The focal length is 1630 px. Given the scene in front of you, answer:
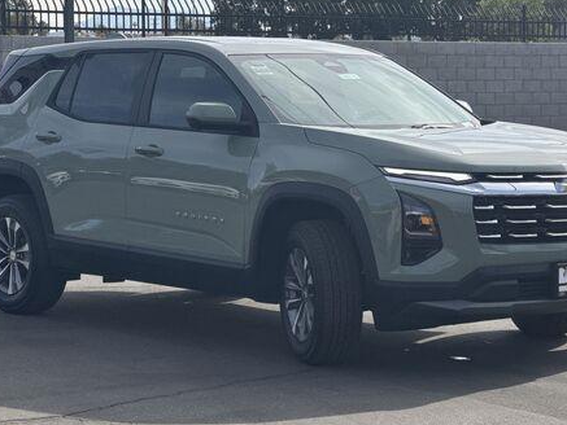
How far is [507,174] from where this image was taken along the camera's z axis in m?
8.40

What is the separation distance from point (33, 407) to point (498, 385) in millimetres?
2368

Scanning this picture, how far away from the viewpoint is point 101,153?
1008cm

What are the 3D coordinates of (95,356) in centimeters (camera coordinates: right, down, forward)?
(-107, 82, 925)

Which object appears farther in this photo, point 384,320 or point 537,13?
point 537,13

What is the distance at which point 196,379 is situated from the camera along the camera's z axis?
8.55m

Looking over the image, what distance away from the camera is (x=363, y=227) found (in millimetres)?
8381

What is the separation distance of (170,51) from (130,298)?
2.36m

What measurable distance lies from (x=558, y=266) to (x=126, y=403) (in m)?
2.35

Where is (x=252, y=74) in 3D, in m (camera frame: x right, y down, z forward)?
(-0.18, -0.80, 9.42)

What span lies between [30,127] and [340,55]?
2.17 meters

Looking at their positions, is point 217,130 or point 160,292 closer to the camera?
point 217,130

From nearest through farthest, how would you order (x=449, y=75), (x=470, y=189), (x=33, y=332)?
(x=470, y=189)
(x=33, y=332)
(x=449, y=75)

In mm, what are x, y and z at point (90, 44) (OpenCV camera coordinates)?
(-1261, -1096, 10627)

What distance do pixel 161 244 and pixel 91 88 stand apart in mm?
1375

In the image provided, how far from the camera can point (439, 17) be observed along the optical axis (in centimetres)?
3056

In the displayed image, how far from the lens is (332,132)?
28.7ft

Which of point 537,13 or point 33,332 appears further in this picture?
point 537,13

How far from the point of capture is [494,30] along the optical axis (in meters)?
30.9

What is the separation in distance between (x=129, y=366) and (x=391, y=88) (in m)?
2.39

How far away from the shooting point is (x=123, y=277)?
33.1 ft

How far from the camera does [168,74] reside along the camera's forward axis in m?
9.94

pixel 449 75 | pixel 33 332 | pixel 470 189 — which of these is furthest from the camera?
pixel 449 75
